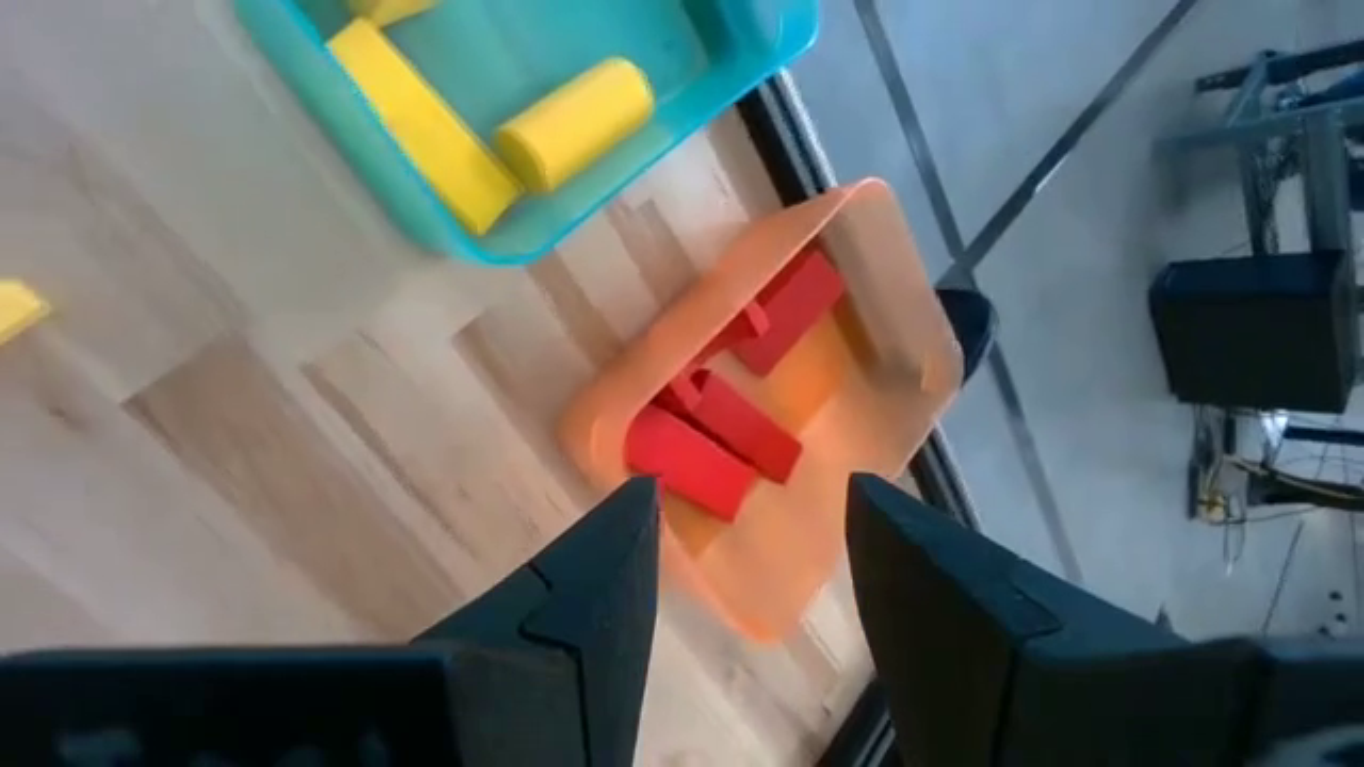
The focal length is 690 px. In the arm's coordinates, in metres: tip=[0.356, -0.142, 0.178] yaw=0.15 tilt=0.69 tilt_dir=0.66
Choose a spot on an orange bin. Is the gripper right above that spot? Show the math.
Orange bin: pixel (821, 405)
Going straight down, the gripper lands at: (429, 415)
Offset right in the picture: about 0.217 m
Offset up in the picture: about -0.004 m
Picture right, in the arm's axes = (cos(yaw), sin(yaw)) = (cos(0.15), sin(0.15)) = (0.989, 0.149)
Picture up, in the arm's axes = (-sin(yaw), cos(yaw)) = (-0.149, 0.989)
Move = offset right * picture right + offset up * picture up = 0.217 * (0.989, 0.149) + (-0.004) * (-0.149, 0.989) = (0.215, 0.028) m
Target = tip + move = (0.356, -0.142) + (0.215, 0.028) = (0.571, -0.114) m
Distance to move = sqrt(0.215^2 + 0.028^2) = 0.217 m
Lined up (within 0.02 m)? 0.217 >= 0.02, so no
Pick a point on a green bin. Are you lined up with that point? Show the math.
Green bin: pixel (533, 107)
Going straight down, the gripper lands at: (429, 415)
Offset right in the picture: about 0.032 m
Offset up in the picture: about 0.116 m
Picture right, in the arm's axes = (cos(yaw), sin(yaw)) = (cos(0.15), sin(0.15)) = (0.989, 0.149)
Picture up, in the arm's axes = (-sin(yaw), cos(yaw)) = (-0.149, 0.989)
Move = offset right * picture right + offset up * picture up = 0.032 * (0.989, 0.149) + 0.116 * (-0.149, 0.989) = (0.014, 0.119) m
Target = tip + move = (0.356, -0.142) + (0.014, 0.119) = (0.370, -0.023) m
Distance to move = sqrt(0.014^2 + 0.119^2) = 0.120 m
Lined up (within 0.02 m)? 0.120 >= 0.02, so no
